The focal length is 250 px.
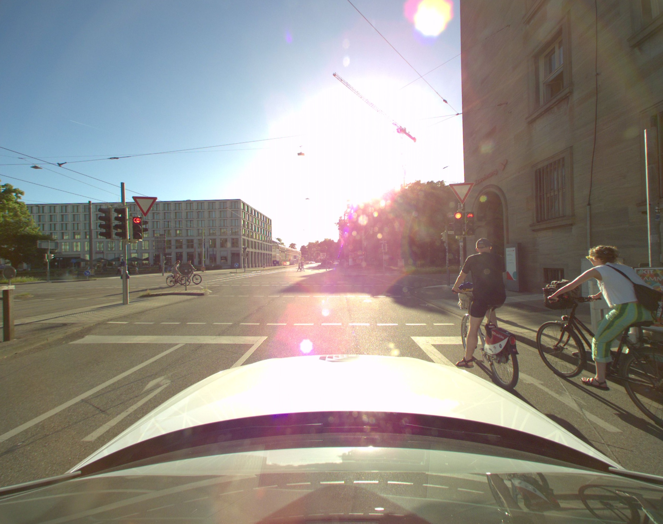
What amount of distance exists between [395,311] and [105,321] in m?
8.08

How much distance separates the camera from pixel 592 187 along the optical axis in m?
7.23

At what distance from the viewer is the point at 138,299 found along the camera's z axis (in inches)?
410

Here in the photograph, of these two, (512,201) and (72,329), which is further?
(512,201)

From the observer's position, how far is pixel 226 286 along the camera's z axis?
52.4 ft

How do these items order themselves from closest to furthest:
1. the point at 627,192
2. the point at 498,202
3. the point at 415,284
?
1. the point at 627,192
2. the point at 498,202
3. the point at 415,284

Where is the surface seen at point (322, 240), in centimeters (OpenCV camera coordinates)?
(-428, -629, 7967)

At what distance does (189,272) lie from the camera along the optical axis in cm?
1269

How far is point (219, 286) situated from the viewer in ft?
52.1

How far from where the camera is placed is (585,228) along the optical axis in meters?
7.45

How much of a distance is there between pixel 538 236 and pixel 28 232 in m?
62.0

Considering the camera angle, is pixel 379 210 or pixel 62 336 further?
pixel 379 210

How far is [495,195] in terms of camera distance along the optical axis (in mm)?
12756

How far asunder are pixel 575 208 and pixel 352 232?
4847 cm

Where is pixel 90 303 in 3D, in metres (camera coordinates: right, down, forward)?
(-10.16, 1.76, 10.24)

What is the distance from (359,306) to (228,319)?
4.31 metres

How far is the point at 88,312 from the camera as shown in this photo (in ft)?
24.9

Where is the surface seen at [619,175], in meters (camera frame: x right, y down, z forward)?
(7.41, -2.19, 6.50)

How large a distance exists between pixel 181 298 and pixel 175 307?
2106mm

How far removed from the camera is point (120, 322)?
6.50m

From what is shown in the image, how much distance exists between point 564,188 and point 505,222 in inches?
112

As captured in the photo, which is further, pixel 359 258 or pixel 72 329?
pixel 359 258

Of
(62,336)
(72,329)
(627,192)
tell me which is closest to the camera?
(62,336)
